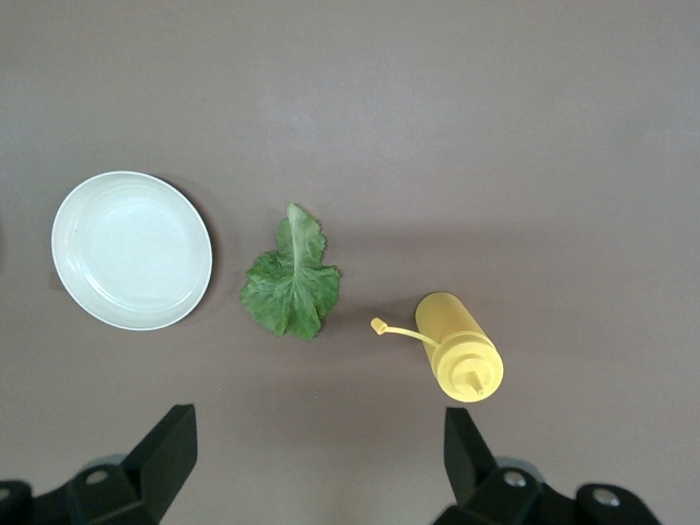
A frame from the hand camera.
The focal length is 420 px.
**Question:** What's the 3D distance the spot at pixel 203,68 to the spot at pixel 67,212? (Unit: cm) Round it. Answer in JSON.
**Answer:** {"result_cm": 24}

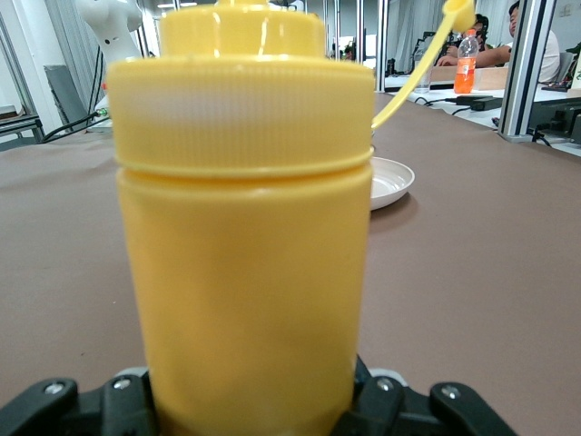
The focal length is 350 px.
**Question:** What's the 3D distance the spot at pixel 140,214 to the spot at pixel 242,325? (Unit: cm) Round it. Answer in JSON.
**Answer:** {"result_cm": 3}

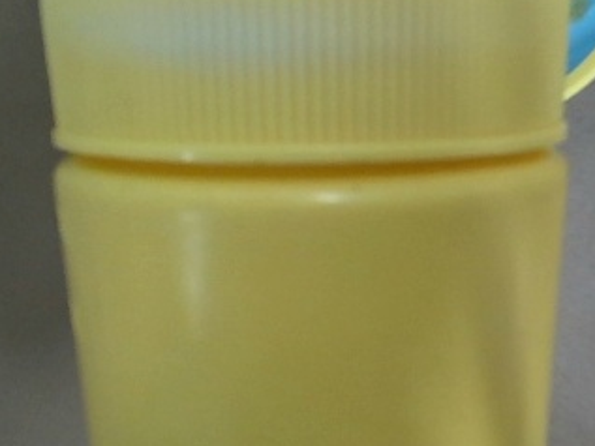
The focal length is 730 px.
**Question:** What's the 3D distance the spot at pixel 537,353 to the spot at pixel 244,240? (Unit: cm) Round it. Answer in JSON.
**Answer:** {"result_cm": 4}

